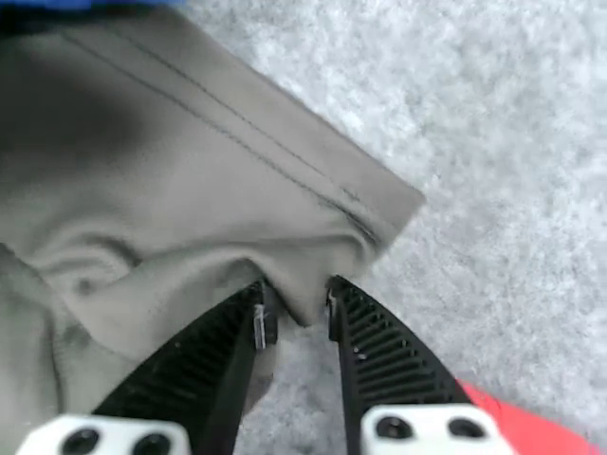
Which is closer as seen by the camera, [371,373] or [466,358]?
[371,373]

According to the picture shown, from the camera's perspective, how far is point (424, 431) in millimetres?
82

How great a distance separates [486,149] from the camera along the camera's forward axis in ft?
0.453

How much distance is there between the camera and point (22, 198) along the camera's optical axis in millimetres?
126

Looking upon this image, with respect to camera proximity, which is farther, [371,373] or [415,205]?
[415,205]

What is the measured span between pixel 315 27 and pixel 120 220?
8.1 cm

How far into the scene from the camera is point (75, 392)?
0.455 feet

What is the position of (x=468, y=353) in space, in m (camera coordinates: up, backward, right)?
(-0.046, -0.154, 0.063)

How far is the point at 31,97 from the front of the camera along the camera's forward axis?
12.1 cm

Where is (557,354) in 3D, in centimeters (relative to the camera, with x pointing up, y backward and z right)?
(-4.9, -16.2, 9.9)

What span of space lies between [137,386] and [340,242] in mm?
79

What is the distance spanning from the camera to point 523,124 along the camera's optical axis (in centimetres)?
13.8

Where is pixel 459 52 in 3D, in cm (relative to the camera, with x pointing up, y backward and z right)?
(5.1, -13.0, 5.0)

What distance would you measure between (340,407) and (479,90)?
114 mm

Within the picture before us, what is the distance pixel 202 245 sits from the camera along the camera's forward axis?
0.141 meters

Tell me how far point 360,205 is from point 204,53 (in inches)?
2.70

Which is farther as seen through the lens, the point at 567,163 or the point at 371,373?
the point at 567,163

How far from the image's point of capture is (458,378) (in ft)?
0.513

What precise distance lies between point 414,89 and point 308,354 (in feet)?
0.297

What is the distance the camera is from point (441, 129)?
0.440 feet

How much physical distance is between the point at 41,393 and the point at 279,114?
11.4 cm
